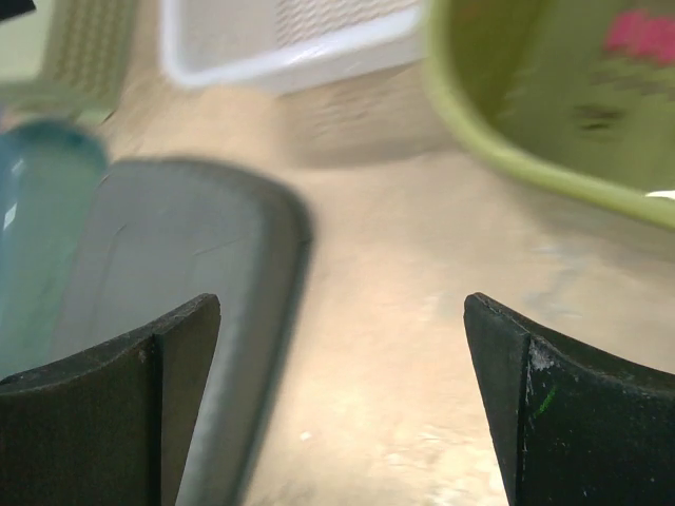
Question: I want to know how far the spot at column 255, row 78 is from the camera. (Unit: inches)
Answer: About 11.7 in from the camera.

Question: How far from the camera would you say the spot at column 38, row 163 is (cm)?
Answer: 55.3 cm, roughly.

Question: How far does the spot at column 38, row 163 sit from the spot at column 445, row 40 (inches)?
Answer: Somewhere around 23.3 in.

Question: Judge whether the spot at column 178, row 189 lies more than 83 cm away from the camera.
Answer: No

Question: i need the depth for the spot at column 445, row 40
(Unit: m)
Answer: That's 0.178 m.

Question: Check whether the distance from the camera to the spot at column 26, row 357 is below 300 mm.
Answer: No

